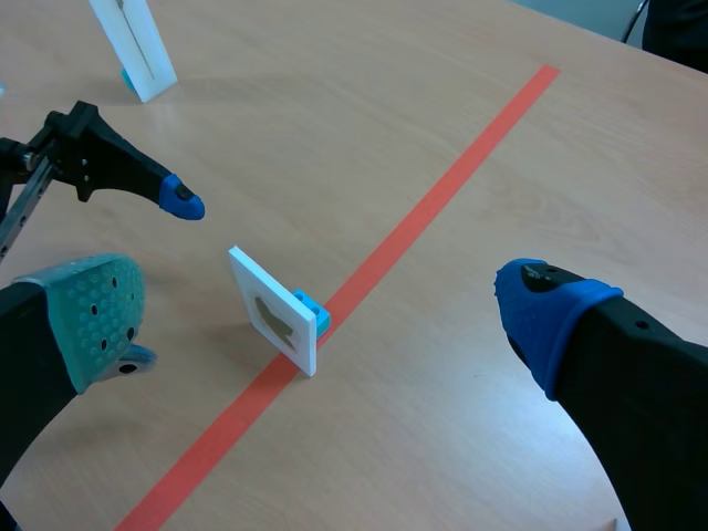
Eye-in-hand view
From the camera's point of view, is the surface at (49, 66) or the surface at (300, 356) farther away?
the surface at (49, 66)
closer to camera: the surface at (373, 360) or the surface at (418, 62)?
the surface at (373, 360)
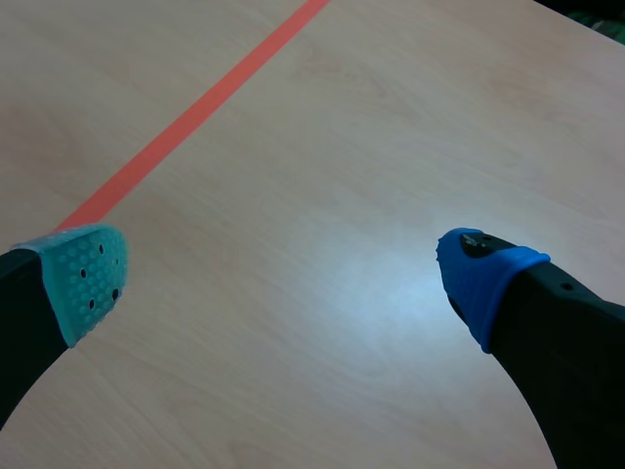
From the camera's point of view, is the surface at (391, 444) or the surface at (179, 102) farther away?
the surface at (179, 102)
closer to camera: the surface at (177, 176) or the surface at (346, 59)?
the surface at (177, 176)
